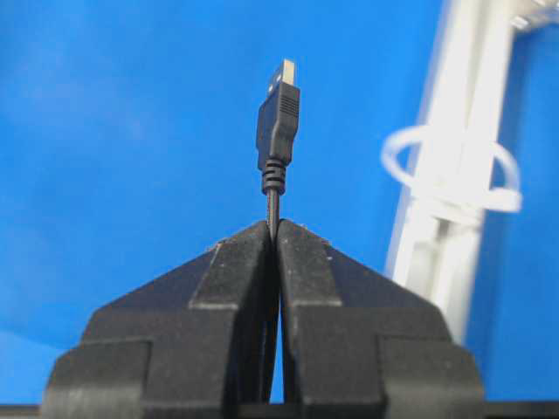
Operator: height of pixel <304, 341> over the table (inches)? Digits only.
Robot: 7.0
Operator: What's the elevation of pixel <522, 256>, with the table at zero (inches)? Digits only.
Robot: 0.0
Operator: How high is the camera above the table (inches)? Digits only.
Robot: 9.4
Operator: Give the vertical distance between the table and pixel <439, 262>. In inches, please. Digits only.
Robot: 0.9
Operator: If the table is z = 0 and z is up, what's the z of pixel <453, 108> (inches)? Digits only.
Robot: 1.1
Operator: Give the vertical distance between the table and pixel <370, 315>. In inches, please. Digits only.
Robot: 6.9
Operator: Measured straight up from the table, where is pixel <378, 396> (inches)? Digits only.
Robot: 7.2
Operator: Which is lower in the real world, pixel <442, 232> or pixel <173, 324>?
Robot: pixel <442, 232>
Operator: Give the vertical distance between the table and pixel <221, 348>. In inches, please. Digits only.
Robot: 7.0
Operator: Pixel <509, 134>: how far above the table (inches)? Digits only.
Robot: 0.0
